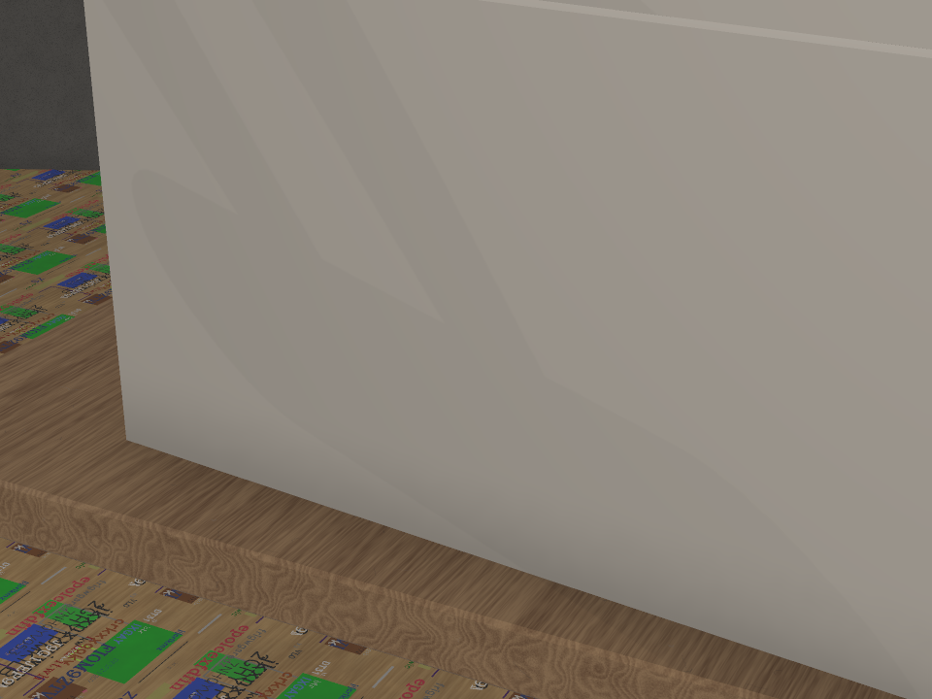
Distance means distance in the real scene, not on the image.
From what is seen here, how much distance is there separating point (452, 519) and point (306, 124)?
165 mm

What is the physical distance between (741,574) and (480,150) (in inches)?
6.95

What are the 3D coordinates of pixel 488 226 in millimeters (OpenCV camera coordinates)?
(8, -44, 582)

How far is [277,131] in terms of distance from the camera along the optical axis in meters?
0.622

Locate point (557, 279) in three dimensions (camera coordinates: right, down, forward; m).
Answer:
(0.033, -0.025, 0.573)

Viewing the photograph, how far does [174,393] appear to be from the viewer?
706 millimetres

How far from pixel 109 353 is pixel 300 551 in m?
0.228

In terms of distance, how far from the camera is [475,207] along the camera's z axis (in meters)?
0.582

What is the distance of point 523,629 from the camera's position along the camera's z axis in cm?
59.4

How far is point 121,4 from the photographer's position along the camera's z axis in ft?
2.111

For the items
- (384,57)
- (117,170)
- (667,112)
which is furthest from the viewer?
(117,170)

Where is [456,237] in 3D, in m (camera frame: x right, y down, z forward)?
(-0.003, -0.041, 0.591)

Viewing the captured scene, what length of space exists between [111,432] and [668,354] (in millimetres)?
299

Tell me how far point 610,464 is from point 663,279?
0.256ft

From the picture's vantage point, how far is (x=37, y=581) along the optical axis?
199.9cm

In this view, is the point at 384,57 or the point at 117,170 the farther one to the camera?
the point at 117,170

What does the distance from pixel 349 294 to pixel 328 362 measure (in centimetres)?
3.4

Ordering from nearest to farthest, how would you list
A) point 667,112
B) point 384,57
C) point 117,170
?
point 667,112 < point 384,57 < point 117,170

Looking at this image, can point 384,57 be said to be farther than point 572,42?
Yes

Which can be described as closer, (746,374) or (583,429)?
(746,374)

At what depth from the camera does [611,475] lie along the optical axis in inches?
23.22

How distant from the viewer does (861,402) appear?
1.719ft

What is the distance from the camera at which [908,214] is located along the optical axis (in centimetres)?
49.3
